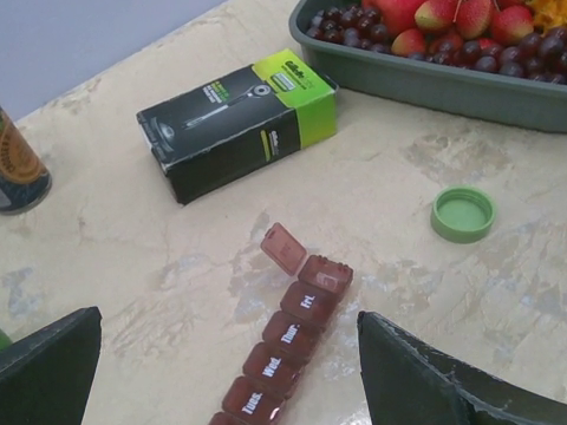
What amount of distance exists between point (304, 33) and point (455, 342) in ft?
1.223

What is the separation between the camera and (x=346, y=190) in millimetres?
446

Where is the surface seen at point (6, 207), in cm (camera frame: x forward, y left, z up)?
(46.7, 29.3, 0.6)

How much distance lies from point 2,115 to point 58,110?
168 mm

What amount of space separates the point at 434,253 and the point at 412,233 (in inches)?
1.04

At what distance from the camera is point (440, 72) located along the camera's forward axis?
444 millimetres

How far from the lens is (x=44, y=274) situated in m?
0.424

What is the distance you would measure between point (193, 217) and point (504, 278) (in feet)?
0.912

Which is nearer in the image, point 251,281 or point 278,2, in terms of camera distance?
point 251,281

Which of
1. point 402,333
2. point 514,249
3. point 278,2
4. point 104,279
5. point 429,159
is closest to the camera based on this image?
point 402,333

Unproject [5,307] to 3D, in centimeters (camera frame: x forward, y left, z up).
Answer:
(40.4, 25.9, -8.8)

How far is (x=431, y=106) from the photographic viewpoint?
496mm

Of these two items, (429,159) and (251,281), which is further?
(429,159)

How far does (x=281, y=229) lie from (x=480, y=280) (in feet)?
0.533

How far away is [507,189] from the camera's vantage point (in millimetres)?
425

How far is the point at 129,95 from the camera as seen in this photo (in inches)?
23.32

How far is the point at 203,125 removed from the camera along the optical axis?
1.480 ft

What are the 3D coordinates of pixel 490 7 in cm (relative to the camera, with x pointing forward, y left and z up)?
(48.7, -20.7, 20.5)

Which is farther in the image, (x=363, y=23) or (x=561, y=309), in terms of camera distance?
(x=363, y=23)

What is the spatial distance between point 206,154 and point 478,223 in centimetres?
24.8

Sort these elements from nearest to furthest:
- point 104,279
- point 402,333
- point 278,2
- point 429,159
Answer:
point 402,333 → point 104,279 → point 429,159 → point 278,2

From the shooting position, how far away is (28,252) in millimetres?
444

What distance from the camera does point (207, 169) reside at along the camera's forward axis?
0.442 m
